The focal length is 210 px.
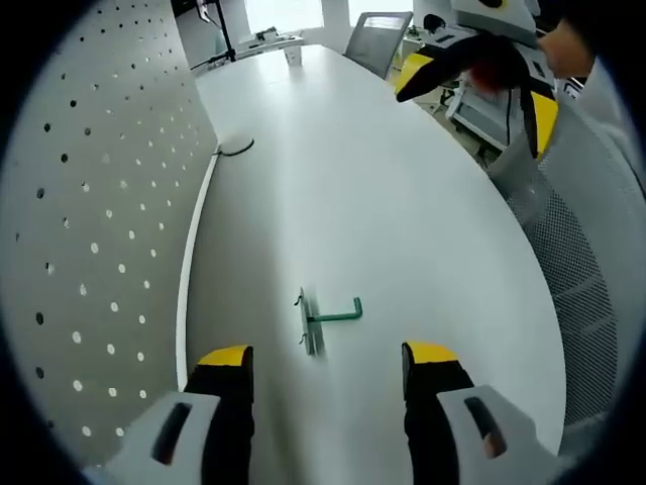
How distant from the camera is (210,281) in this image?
16.4 centimetres

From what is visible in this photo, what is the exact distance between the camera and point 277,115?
0.31m

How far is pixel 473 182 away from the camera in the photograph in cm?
20.5

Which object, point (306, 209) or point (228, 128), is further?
point (228, 128)

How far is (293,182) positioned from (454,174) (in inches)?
7.47

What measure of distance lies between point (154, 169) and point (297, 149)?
17.2 centimetres

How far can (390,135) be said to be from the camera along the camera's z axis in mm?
254

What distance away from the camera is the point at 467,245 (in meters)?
0.16

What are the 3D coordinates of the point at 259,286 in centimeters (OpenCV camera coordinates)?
(-5.1, 3.1, 16.0)

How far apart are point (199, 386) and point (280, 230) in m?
0.14

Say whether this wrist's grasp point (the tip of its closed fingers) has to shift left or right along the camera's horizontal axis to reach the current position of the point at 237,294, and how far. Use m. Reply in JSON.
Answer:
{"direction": "left", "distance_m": 0.067}

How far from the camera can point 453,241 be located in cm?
16.7

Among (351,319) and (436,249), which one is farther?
(436,249)

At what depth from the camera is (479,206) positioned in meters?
0.19

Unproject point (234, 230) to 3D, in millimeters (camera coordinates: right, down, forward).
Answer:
(-86, -15, 190)

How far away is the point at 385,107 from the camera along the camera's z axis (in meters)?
0.31

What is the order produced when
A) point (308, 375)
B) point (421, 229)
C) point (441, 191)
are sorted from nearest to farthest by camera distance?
point (308, 375)
point (421, 229)
point (441, 191)

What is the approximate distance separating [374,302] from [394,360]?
0.145ft

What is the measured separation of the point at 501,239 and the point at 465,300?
8.7cm

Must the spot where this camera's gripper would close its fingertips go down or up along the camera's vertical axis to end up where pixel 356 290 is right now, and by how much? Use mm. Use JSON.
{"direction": "up", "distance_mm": 19}

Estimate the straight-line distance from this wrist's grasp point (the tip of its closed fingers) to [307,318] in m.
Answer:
0.01

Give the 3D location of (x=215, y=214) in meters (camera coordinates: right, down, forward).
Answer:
(-0.116, -0.034, 0.203)

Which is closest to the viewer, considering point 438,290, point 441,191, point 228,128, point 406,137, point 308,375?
point 308,375

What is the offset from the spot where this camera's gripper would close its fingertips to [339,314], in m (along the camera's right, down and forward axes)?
(0.012, -0.005, 0.015)

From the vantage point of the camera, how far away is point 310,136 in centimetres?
26.2

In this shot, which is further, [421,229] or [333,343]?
[421,229]

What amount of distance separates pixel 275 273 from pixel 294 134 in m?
0.20
